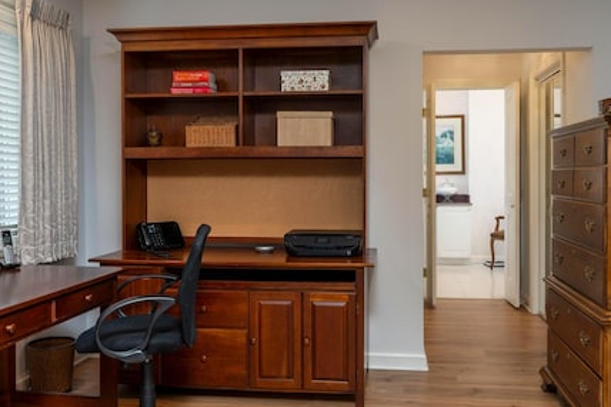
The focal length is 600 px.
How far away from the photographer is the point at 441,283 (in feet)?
23.2

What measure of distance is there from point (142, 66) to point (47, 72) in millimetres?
667

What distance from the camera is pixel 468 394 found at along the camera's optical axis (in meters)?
3.52

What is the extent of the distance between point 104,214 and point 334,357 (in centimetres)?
193

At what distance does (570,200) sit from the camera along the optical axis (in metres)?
3.10

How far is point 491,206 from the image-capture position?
343 inches

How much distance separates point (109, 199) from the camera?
416 cm

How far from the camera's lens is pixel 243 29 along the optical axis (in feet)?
11.8

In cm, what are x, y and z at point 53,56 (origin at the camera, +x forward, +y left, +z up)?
(357, 153, 89)

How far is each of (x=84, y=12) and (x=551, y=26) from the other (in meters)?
3.10

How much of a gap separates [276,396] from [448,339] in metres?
1.74

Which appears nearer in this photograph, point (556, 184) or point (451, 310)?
point (556, 184)

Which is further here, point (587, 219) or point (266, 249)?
point (266, 249)

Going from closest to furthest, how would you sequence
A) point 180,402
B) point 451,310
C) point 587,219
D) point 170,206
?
point 587,219 → point 180,402 → point 170,206 → point 451,310

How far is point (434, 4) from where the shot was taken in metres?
3.86

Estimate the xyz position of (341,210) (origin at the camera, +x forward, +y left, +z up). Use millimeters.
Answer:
(3969, -237, -45)

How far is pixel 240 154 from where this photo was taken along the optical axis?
3641 millimetres

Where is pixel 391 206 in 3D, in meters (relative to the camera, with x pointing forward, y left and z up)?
(3.95, -0.56, -0.02)

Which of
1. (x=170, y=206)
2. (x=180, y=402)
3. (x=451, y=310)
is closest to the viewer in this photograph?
(x=180, y=402)

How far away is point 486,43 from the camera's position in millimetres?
3836

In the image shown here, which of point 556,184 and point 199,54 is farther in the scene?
point 199,54

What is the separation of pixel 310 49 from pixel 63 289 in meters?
2.12

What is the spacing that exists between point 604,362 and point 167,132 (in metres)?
2.87
